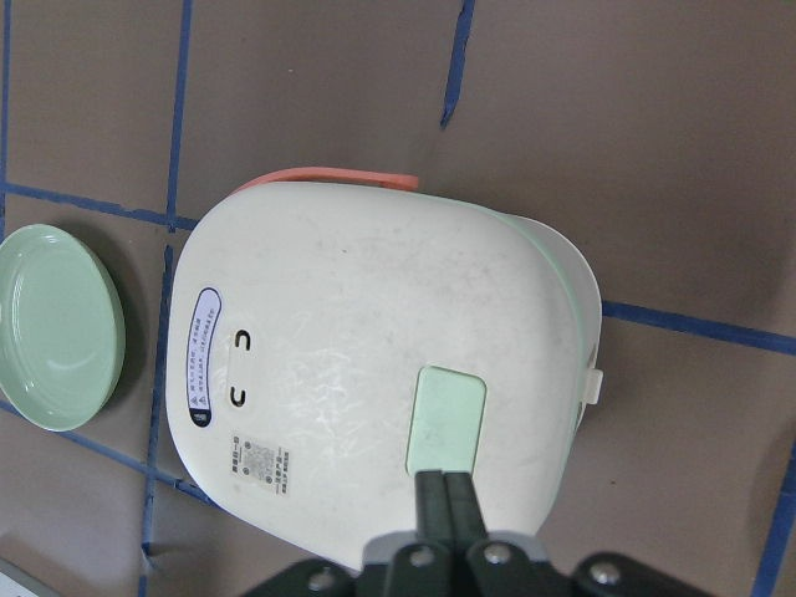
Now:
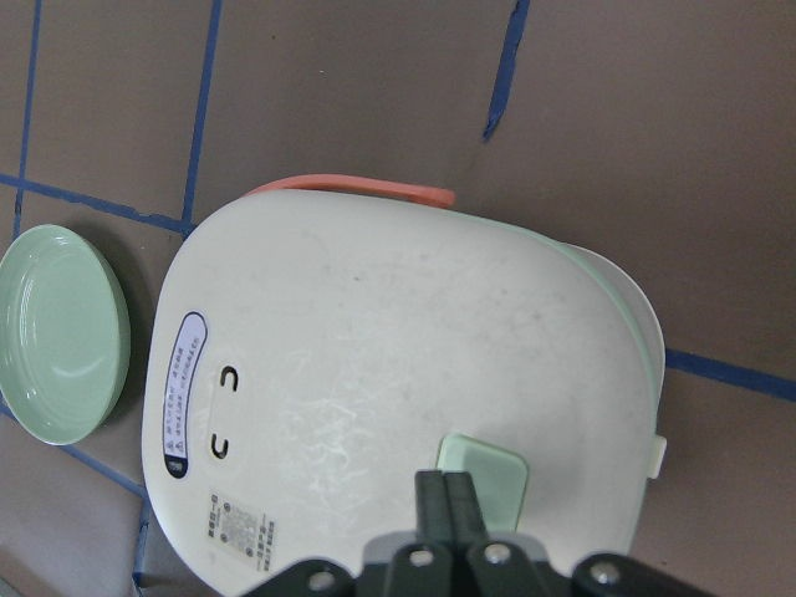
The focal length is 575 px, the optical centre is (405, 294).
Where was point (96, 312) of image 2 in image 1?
[88, 305]
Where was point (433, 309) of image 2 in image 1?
[406, 270]
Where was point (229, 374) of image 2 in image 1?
[242, 337]
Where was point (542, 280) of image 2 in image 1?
[489, 243]
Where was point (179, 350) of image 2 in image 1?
[197, 320]
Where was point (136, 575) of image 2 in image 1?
[145, 545]
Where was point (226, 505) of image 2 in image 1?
[247, 444]
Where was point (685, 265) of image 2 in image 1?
[617, 228]
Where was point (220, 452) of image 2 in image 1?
[239, 401]
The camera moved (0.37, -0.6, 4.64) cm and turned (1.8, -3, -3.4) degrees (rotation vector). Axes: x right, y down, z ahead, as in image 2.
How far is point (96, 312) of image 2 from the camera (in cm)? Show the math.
Match in image 1: (88, 305)
Lens distortion: small
Without the rotation = (88, 305) rotated by (-1.8, 3, 3.4) degrees = (125, 305)
Shift in x = 125 − 96 = 29 px
Pixels from centre = 125 − 405 = -280 px
Depth = (focal length × move right − pixels from centre × move ahead) ÷ shift = (575 × 0.37 − (-280) × 4.64) ÷ 29 = (212.75 − (-1299.2)) ÷ 29 = 1511.95 ÷ 29 = 52.1 cm
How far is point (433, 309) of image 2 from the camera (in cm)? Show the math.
Match in image 1: (406, 270)
Lens distortion: small
Without the rotation = (406, 270) rotated by (-1.8, 3, 3.4) degrees = (437, 289)
Shift in y = 289 − 309 = -20 px
Pixels from centre = 289 − 294 = -5 px
Depth = (focal length × move down − pixels from centre × move ahead) ÷ shift = (575 × (-0.6) − (-5) × 4.64) ÷ (-20) = (-345 − (-23.2)) ÷ (-20) = -321.8 ÷ (-20) = 16.1 cm
